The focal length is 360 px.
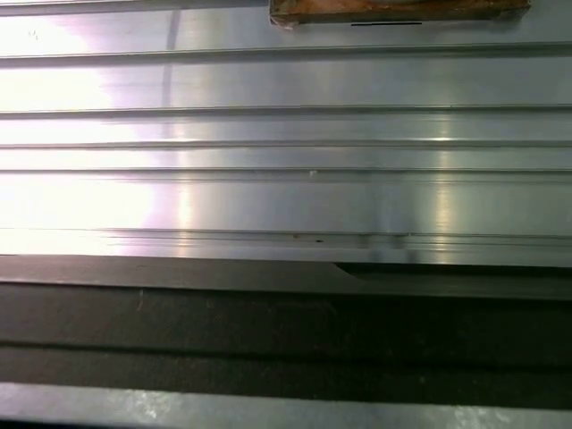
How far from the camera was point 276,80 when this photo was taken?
22.3 cm

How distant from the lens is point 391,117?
219 millimetres

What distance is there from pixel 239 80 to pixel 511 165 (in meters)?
0.177

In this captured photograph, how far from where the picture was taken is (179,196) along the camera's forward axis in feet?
0.768

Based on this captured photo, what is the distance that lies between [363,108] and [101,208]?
18.5 centimetres

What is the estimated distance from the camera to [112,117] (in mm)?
234

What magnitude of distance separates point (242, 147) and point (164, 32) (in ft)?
0.293

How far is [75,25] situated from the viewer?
231mm

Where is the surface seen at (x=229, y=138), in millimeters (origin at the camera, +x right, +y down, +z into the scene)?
(-37, -52, 229)

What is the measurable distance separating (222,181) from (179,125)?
0.046 meters

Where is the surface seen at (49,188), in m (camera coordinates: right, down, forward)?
(-0.163, -0.022, 0.242)

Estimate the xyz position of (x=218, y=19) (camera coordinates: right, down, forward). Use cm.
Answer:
(-4.3, -12.6, 22.2)

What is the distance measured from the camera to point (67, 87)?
0.769 ft

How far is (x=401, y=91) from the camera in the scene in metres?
0.218

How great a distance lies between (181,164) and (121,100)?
5.8 centimetres

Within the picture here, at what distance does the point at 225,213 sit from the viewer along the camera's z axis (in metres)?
0.233

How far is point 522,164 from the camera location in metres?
0.214

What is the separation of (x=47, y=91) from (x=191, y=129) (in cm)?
10.2
